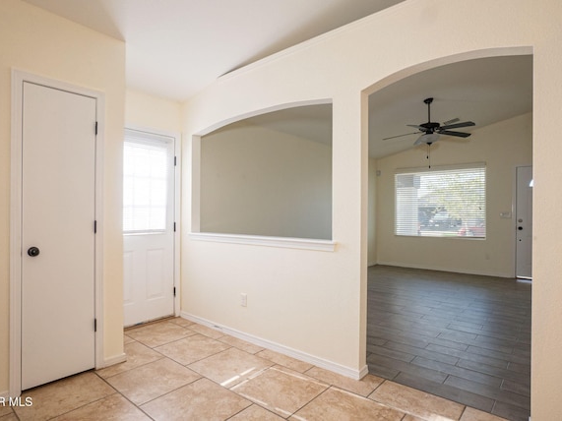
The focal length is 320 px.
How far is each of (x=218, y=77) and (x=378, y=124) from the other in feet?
10.6

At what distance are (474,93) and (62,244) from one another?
5.48 metres

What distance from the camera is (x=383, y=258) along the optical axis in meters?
8.29

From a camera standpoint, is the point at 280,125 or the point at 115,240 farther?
the point at 280,125

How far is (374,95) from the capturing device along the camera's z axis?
4307 millimetres

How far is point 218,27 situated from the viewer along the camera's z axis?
267 centimetres

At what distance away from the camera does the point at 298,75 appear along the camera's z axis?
9.38 ft

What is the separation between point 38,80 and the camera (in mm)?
2357

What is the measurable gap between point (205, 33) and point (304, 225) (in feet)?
14.4

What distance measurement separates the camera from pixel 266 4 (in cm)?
243

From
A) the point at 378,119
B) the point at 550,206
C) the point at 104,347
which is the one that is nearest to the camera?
the point at 550,206

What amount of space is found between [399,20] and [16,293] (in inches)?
129

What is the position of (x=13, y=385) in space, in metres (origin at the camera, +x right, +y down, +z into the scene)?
(-1.85, 1.20, 2.22)

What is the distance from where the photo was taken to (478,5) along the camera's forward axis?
1.94 meters

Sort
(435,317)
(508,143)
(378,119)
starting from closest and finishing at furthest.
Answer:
(435,317), (378,119), (508,143)

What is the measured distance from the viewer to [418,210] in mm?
7713

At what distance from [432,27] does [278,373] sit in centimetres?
273

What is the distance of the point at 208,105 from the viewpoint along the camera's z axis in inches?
146

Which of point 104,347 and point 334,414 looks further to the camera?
point 104,347

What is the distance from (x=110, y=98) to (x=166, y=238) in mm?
1781

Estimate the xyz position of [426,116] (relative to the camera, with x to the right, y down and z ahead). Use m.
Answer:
(2.52, -1.63, 5.64)

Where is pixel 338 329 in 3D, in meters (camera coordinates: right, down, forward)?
(0.46, 0.95, 2.60)

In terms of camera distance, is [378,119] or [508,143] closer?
[378,119]
